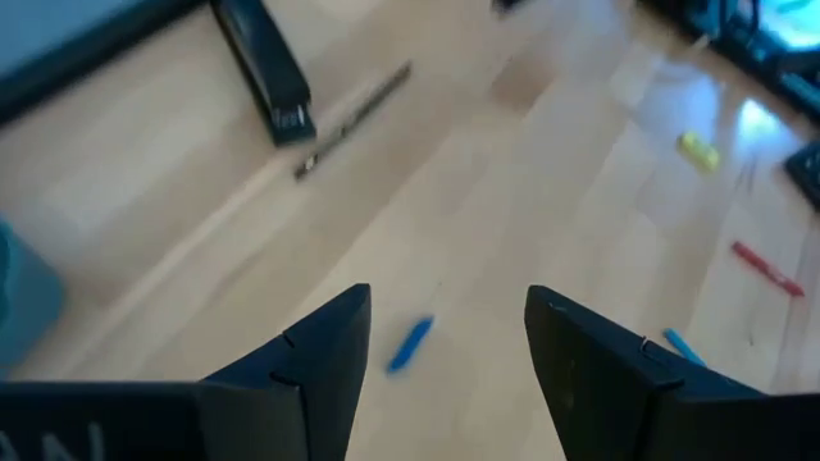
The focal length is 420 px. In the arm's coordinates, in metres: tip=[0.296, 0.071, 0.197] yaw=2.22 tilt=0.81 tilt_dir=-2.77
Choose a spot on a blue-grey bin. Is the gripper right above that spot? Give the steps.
Blue-grey bin: pixel (30, 281)
Spot straight below the gripper: (351, 377)
Offset right in the image ≈ -0.180 m
Offset up in the image ≈ 0.041 m
Image right, in the arm's axes = (cos(yaw), sin(yaw)) = (cos(2.22), sin(2.22)) = (-0.605, 0.797)
Image up, in the arm's axes = (-sin(yaw), cos(yaw)) = (-0.797, -0.605)
Move = offset right * image right + offset up * image up = -0.180 * (-0.605, 0.797) + 0.041 * (-0.797, -0.605) = (0.076, -0.168) m
New position = tip + move = (0.296, 0.071) + (0.076, -0.168) = (0.372, -0.097) m
Distance to move = sqrt(0.076^2 + (-0.168)^2) = 0.184 m
Lined up (within 0.02 m)? 0.184 >= 0.02, so no
